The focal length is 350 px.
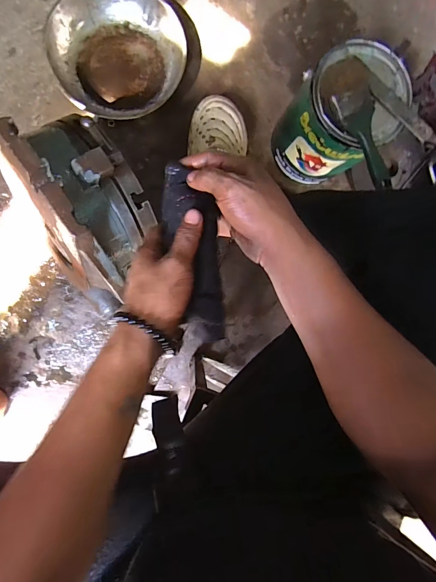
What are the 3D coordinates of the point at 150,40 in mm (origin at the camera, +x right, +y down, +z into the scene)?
(-140, -521, 709)

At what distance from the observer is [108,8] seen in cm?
67.3

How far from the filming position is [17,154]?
33.8 cm

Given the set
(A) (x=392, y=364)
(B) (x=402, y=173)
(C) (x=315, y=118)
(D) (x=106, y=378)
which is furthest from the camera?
(B) (x=402, y=173)

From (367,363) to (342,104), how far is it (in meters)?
0.418

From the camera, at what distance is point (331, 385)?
1.020 feet

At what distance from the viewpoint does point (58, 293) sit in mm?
673

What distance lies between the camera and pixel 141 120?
71.2 cm

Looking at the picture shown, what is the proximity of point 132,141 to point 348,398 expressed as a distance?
2.143 feet

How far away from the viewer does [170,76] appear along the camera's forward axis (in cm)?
67.9

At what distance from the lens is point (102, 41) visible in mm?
693

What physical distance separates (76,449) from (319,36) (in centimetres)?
94.1

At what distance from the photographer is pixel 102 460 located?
0.244m

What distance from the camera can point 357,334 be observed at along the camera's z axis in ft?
0.951

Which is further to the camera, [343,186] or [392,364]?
[343,186]

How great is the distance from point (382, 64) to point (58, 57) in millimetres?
586

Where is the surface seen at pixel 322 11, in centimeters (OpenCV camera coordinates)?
(24.1, -64.8, 79.8)

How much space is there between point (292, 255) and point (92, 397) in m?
0.193

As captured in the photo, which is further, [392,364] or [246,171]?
[246,171]

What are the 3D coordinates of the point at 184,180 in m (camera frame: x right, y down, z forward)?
(-0.032, -0.105, 0.327)

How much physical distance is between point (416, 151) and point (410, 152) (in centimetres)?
1.6

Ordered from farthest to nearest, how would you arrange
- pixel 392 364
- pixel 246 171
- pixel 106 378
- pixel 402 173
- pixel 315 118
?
pixel 402 173 → pixel 315 118 → pixel 246 171 → pixel 392 364 → pixel 106 378

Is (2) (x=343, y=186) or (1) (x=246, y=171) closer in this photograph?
(1) (x=246, y=171)
